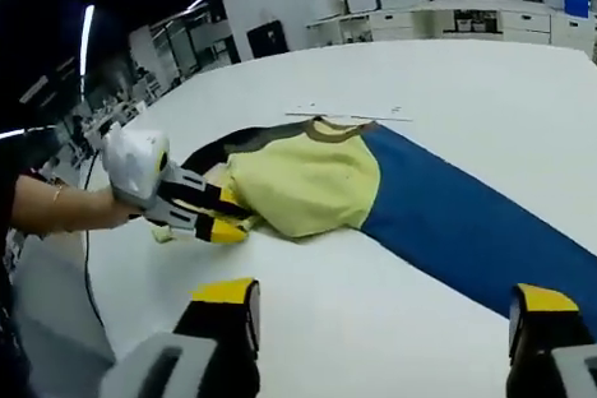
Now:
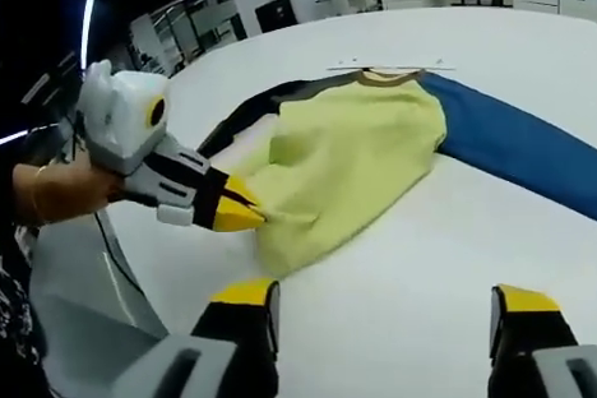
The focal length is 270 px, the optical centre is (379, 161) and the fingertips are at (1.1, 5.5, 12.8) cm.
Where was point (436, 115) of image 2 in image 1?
[371, 181]
